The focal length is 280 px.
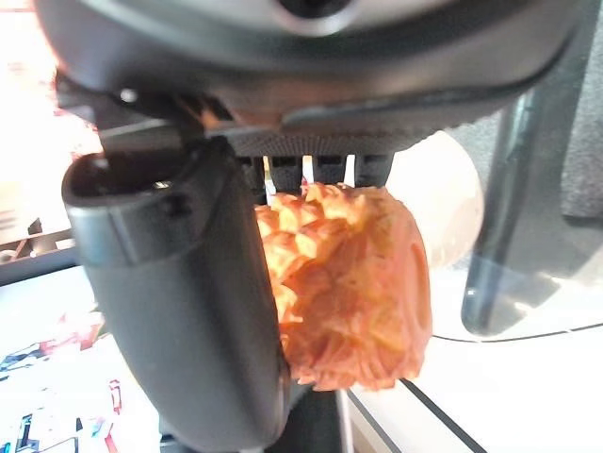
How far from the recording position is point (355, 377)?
8.9cm

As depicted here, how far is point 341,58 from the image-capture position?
4.1 centimetres

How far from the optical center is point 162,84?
45 millimetres

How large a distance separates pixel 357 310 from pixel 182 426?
0.054 m

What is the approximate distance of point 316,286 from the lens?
9.0 cm

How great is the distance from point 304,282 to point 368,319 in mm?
23

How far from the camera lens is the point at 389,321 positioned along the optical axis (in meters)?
0.090

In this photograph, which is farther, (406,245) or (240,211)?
(406,245)

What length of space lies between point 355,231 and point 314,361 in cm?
4.4

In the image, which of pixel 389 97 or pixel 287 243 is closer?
pixel 389 97

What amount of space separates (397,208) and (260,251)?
62mm

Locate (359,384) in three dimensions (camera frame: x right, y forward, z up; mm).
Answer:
(19, 90, -48)

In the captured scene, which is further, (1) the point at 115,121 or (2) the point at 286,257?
(2) the point at 286,257

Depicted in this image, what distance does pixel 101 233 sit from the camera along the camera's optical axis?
4.2cm

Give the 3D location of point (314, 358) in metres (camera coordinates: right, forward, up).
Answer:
(0.004, 0.086, -0.037)

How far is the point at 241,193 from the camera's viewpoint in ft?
0.181

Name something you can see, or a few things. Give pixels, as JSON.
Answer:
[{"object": "scaly rind", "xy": [349, 284]}]

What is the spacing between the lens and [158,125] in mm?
47
